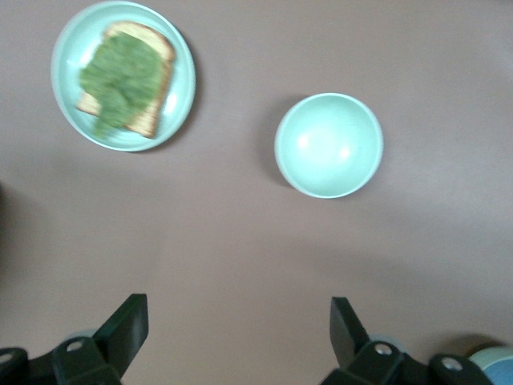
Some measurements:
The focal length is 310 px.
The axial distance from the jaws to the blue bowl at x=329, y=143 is 0.289 meters.
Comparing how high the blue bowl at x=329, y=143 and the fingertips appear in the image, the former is higher.
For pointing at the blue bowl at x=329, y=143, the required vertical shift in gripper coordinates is up.
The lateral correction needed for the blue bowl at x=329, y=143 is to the right.
